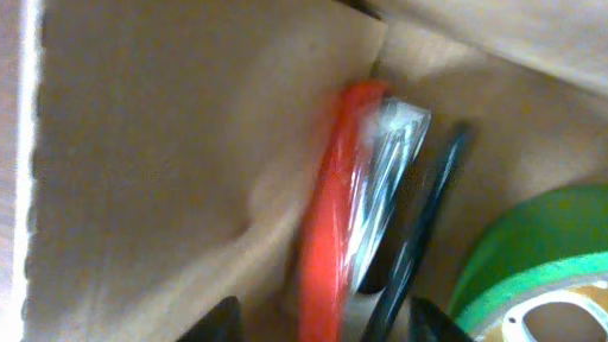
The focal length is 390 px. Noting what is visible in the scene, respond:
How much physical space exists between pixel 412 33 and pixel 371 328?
114 millimetres

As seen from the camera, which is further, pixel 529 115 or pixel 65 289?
pixel 529 115

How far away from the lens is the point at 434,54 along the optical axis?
0.404 ft

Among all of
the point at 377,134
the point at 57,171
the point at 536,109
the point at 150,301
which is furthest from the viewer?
the point at 377,134

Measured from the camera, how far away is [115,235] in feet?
0.248

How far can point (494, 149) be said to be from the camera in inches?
4.75

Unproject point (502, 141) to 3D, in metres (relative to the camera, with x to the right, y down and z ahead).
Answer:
(0.064, -0.009, 0.119)

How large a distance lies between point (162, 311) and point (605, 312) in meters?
0.119

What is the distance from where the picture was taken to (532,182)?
11.8cm

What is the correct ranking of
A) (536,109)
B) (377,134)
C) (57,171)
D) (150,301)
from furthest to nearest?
(377,134)
(536,109)
(150,301)
(57,171)

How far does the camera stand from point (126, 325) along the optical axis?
9.0 centimetres

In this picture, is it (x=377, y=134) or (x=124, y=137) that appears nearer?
(x=124, y=137)

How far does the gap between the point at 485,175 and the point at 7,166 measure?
28.1 centimetres

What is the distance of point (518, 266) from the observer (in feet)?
0.271

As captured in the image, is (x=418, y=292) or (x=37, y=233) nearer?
(x=37, y=233)

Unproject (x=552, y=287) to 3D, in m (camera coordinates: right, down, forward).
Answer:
(0.052, 0.024, 0.076)

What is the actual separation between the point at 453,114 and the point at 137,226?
3.89 inches

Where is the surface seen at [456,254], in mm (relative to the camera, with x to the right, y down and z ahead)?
(55, 30, 134)

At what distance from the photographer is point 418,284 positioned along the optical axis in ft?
0.470

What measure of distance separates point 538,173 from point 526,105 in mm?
22

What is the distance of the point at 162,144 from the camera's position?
74mm

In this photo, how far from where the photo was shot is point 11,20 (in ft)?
0.720
